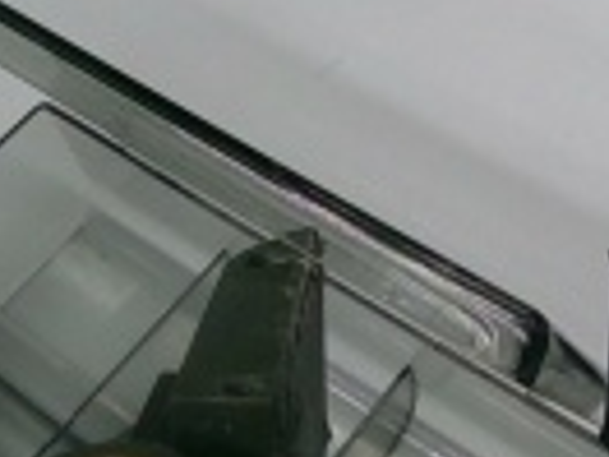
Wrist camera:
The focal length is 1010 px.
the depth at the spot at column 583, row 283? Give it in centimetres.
That's 26.0 centimetres.
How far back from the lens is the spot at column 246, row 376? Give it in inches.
Roughly 3.1 inches from the viewpoint.
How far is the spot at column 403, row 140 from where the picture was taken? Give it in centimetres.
About 29.9 centimetres.
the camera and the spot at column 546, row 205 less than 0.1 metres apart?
no
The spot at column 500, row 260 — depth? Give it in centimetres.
Somewhere near 26.9 centimetres.
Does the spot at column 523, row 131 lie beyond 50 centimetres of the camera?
no
